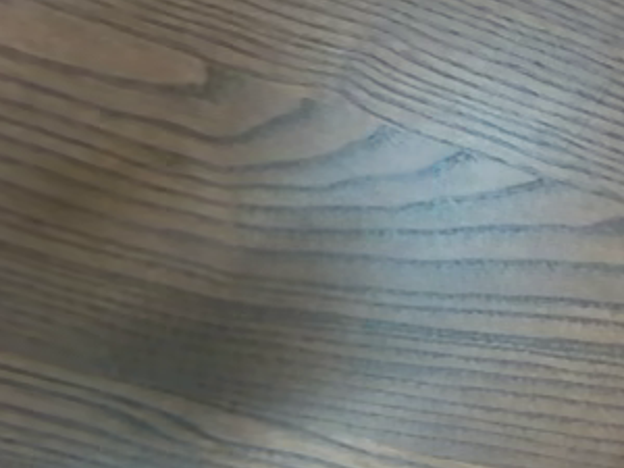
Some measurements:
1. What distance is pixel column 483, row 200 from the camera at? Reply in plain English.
In camera coordinates, pixel column 483, row 200 has a depth of 10.2 in.
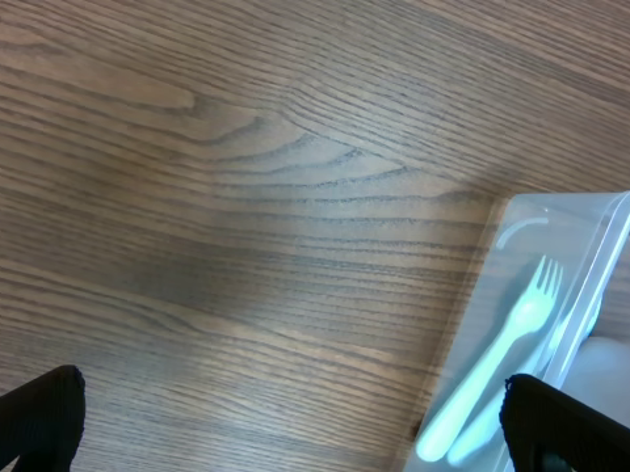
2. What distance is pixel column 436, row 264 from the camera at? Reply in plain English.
In camera coordinates, pixel column 436, row 264 has a depth of 11.0 in.
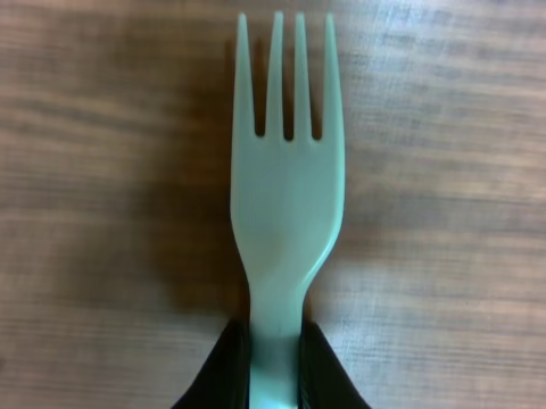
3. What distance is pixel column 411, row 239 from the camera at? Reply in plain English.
In camera coordinates, pixel column 411, row 239 has a depth of 3.5 in.
